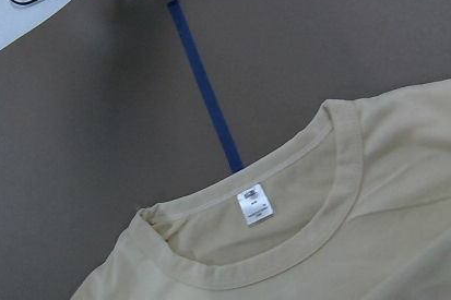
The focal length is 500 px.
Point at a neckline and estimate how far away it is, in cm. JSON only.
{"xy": [336, 116], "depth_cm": 35.1}
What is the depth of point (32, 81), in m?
0.48
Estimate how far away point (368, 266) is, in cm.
33.4
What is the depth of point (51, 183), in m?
0.45
